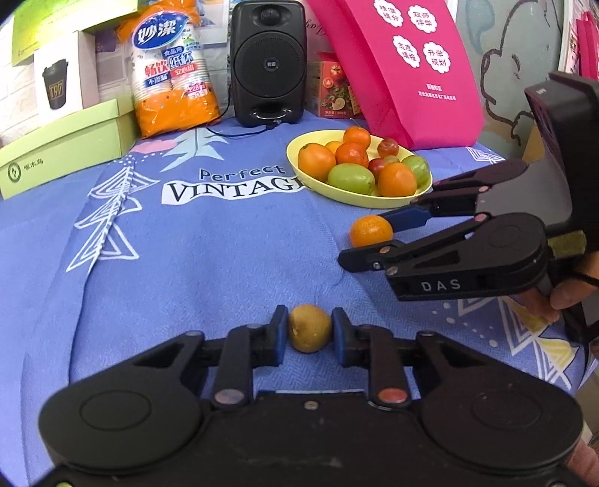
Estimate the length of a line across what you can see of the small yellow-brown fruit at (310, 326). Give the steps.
True span ≈ 2.6 cm
Endpoints: (310, 304), (310, 353)
Apparent span = 353 - 304 = 49 px
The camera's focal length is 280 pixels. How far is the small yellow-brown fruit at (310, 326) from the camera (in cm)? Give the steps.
Distance = focal length · true span / apparent span = 280 · 2.6 / 49 = 14.9 cm
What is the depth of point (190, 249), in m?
0.206
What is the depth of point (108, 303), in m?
0.157
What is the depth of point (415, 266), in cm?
14.3
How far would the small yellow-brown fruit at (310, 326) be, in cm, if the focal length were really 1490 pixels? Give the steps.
Distance = focal length · true span / apparent span = 1490 · 2.6 / 49 = 79.1 cm
